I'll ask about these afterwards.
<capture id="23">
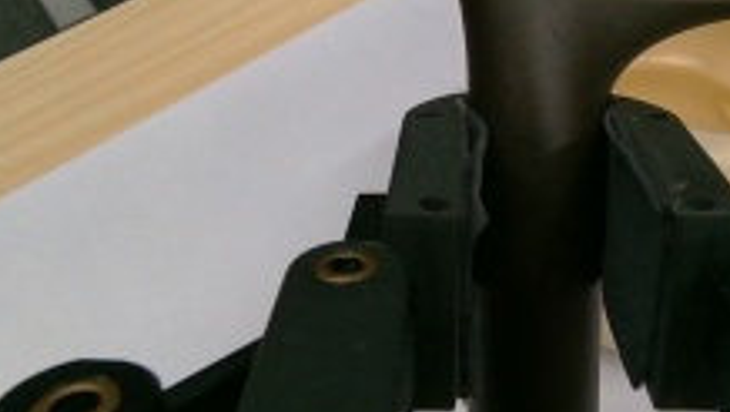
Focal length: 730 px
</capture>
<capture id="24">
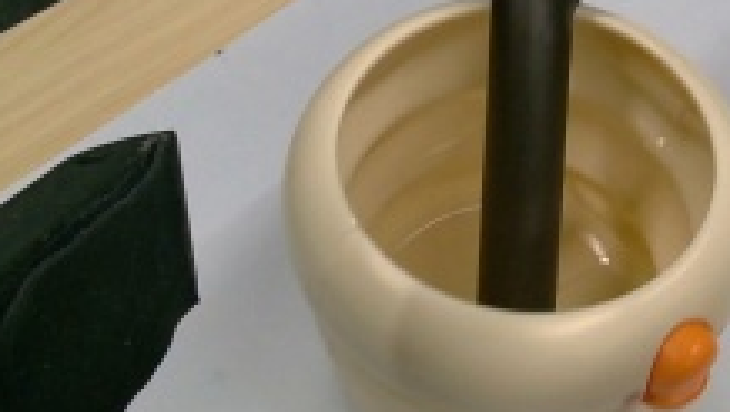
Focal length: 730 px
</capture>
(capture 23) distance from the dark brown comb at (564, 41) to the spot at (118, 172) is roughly 0.226 metres
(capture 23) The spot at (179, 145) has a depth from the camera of 0.292 metres.
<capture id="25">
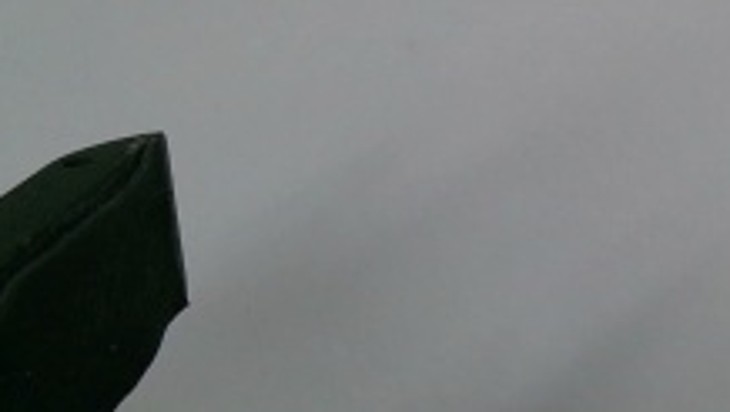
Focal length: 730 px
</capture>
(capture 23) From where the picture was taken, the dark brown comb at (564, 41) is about 0.096 metres away.
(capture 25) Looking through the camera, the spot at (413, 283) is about 0.182 metres away.
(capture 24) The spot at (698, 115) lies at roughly 0.148 metres from the camera.
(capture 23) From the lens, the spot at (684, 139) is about 0.090 metres away.
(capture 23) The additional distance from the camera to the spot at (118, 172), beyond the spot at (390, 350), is 0.225 metres.
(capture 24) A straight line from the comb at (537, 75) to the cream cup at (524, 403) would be 0.065 metres long.
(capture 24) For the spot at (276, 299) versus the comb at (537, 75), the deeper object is the spot at (276, 299).
